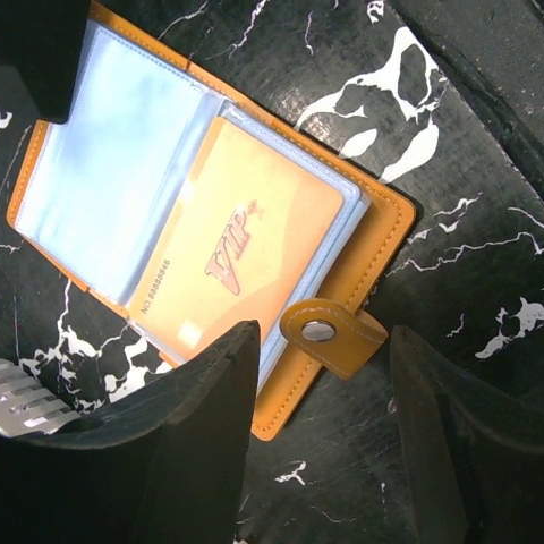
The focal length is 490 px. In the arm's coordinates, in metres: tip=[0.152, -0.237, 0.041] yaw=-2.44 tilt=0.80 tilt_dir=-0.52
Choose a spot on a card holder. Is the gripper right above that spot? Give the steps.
Card holder: at (110, 192)
Spot straight below the gripper: (322, 334)
Error right in the image ≈ -0.093 m
Error up in the image ≈ 0.045 m
Image right, in the arm's axes = (cos(yaw), sin(yaw)) = (cos(-2.44), sin(-2.44)) = (-0.764, -0.645)
Image up, in the arm's axes = (-sin(yaw), cos(yaw)) = (0.645, -0.764)
Move = error right × image right + error up × image up = -0.093 × (-0.764, -0.645) + 0.045 × (0.645, -0.764) = (0.100, 0.026) m
Goal = tip + move = (0.152, -0.237) + (0.100, 0.026) = (0.252, -0.211) m
Distance to move = √(0.100² + 0.026²) = 0.103 m
Lined up (within 0.02 m)? 0.103 ≥ 0.02, so no
